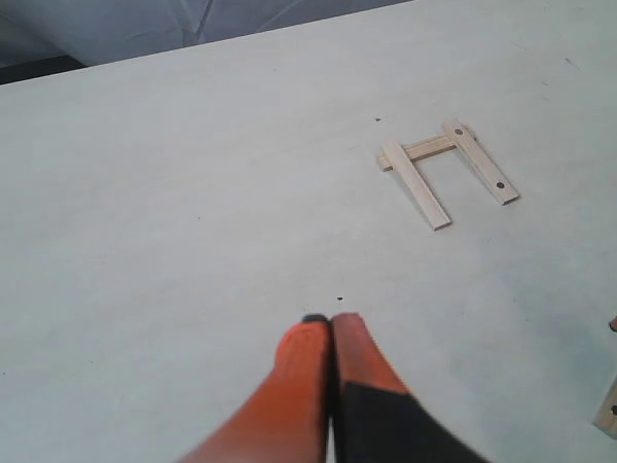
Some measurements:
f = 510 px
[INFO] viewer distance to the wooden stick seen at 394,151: 529 millimeters
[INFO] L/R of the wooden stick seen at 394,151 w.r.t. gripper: right
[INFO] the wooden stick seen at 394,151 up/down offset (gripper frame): down 51 millimeters
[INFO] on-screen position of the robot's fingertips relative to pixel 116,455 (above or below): above
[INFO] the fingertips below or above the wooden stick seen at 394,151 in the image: below
